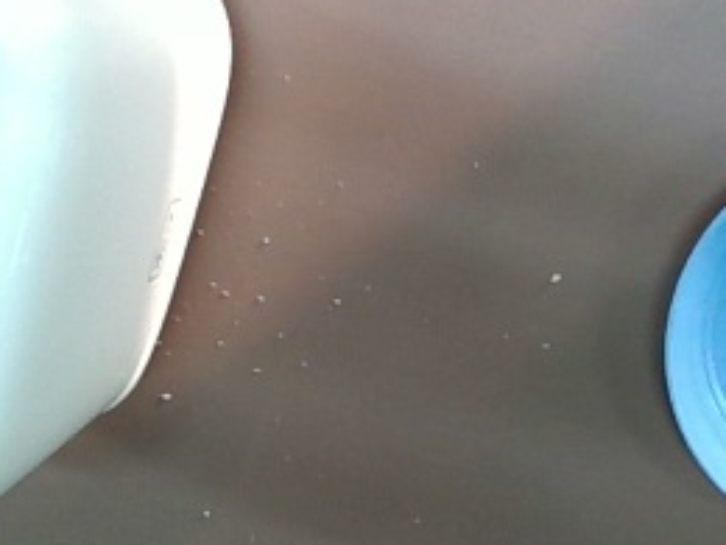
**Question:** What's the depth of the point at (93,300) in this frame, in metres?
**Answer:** 0.422 m

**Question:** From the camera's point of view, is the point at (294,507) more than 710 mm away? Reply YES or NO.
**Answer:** NO

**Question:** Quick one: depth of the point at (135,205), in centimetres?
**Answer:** 42.5 cm

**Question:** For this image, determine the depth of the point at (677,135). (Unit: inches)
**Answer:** 18.3 in

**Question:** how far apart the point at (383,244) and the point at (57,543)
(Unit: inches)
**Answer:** 9.3 in

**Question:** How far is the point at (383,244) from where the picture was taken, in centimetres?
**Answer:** 50.7 cm

